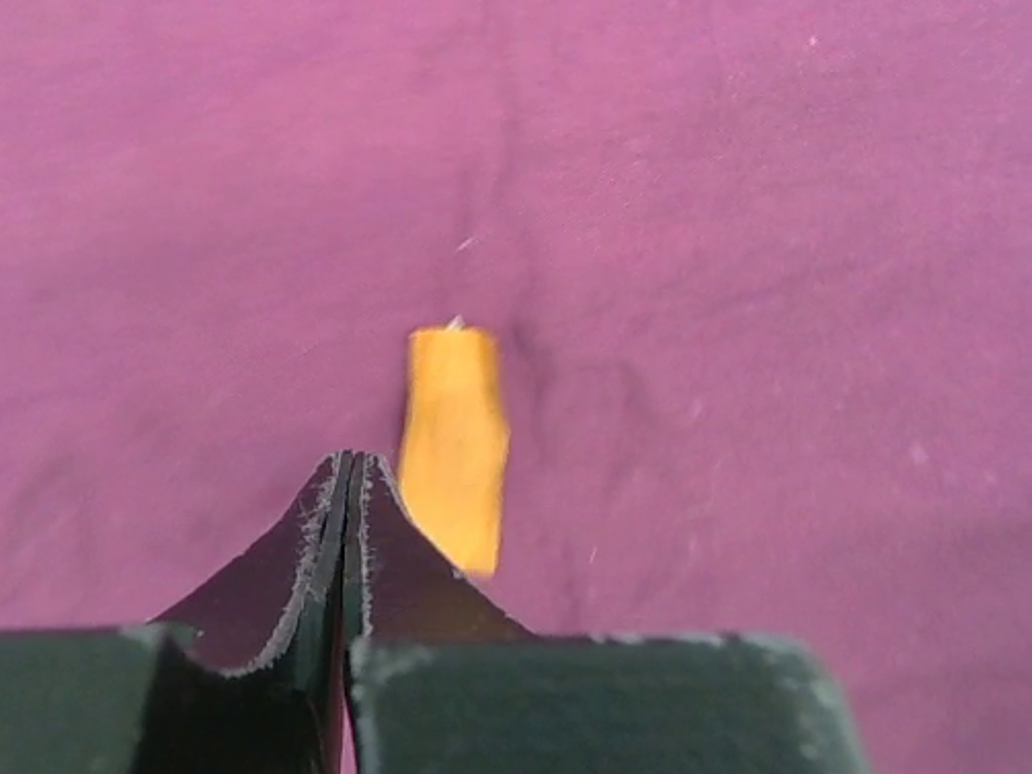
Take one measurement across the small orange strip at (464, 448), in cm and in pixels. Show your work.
Actual span ≈ 2.3 cm
Endpoints: (403, 443), (505, 452)
Span in pixels = √((505 − 403)² + (452 − 443)²) = 102 px
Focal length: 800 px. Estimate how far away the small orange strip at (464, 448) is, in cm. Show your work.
Distance from the camera = focal length × actual span ÷ span in pixels = 800 × 2.3 ÷ 102 = 18.0 cm
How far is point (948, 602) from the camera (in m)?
0.185
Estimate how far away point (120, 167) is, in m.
0.180
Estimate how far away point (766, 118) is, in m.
0.173
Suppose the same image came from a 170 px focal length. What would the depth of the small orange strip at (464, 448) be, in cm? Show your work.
Distance from the camera = focal length × actual span ÷ span in pixels = 170 × 2.3 ÷ 102 = 3.8 cm
